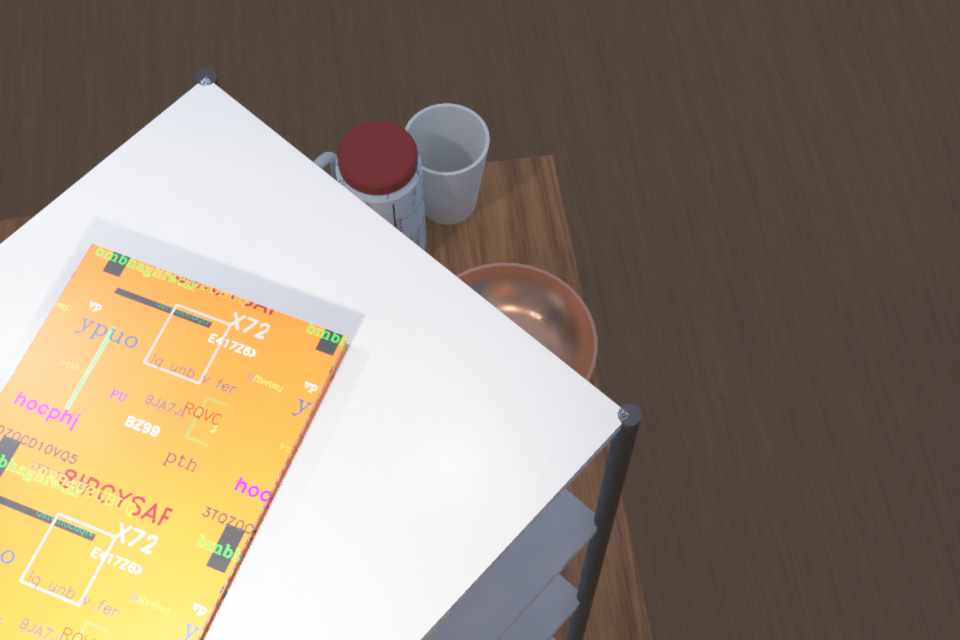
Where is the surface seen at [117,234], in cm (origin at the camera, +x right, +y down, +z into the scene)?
(-19.1, -4.5, 74.8)

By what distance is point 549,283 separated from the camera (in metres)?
1.249

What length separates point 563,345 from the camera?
124.5 centimetres

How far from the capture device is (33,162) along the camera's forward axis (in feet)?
7.982

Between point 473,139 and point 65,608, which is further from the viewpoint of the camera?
point 473,139

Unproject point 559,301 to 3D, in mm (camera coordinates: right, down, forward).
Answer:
(70, -16, 1250)

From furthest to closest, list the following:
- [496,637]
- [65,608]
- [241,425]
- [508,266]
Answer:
1. [508,266]
2. [496,637]
3. [241,425]
4. [65,608]

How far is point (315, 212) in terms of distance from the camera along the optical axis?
2.477 ft

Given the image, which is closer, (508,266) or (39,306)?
(39,306)

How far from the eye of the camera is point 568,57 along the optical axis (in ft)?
8.335

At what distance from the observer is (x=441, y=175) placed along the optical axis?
121.8 cm

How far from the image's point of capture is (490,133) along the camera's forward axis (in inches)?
97.01

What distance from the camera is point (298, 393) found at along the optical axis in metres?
0.695

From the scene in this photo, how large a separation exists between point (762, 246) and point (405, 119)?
653 millimetres

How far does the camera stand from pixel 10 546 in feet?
2.162

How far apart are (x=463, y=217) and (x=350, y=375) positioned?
24.03 inches

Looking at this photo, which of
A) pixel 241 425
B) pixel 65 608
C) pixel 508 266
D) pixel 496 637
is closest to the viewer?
pixel 65 608

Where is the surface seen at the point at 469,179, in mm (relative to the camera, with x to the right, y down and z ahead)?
(-9, -123, 1239)

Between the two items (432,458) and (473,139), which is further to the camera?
(473,139)

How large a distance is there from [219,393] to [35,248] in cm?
13.8

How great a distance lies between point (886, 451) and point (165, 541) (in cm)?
172.1

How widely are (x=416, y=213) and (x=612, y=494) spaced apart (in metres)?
0.486

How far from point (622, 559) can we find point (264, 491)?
0.551 meters
